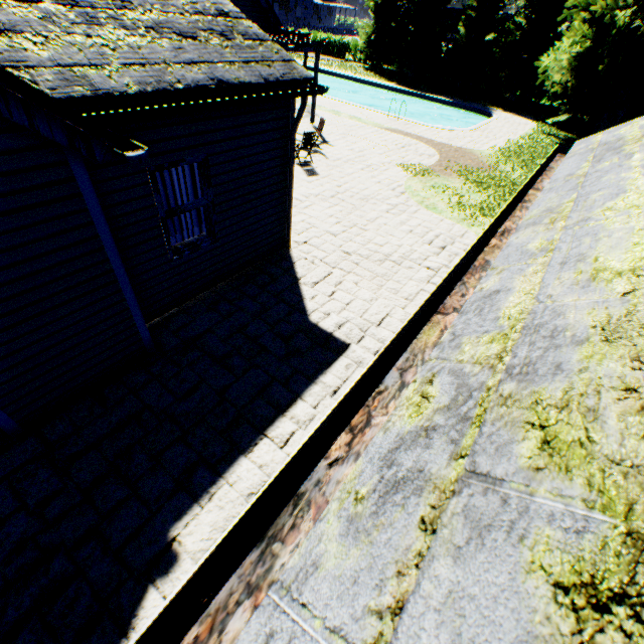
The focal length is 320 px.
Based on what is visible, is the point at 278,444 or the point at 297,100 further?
the point at 297,100

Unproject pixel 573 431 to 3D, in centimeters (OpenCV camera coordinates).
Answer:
(60, 26, 77)

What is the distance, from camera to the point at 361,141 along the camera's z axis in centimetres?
1541

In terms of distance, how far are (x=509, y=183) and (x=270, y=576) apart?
1581 cm

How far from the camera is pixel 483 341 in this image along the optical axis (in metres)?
1.24

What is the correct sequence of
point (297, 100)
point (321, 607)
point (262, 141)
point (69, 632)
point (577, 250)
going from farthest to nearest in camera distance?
point (297, 100) → point (262, 141) → point (69, 632) → point (577, 250) → point (321, 607)

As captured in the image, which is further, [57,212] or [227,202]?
[227,202]

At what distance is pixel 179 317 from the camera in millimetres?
6012

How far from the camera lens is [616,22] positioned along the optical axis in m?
15.3

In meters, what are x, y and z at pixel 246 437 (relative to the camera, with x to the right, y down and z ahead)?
(-1.07, 1.62, 4.54)

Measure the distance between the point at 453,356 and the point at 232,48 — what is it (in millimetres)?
5804

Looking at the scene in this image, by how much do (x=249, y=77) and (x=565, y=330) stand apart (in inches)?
221

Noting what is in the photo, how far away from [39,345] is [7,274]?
39.6 inches

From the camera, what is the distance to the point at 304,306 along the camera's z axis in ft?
21.7

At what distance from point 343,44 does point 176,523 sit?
1947 inches

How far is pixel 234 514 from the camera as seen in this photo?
3850mm

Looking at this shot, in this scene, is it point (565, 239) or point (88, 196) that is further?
point (88, 196)

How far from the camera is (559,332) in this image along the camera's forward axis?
110cm

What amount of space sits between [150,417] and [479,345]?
4.70m

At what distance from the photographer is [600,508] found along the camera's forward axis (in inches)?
24.0

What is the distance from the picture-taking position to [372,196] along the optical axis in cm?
1092

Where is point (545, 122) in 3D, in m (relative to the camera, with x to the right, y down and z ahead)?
(16.75, -14.95, 24.09)

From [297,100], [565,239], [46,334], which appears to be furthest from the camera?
[297,100]
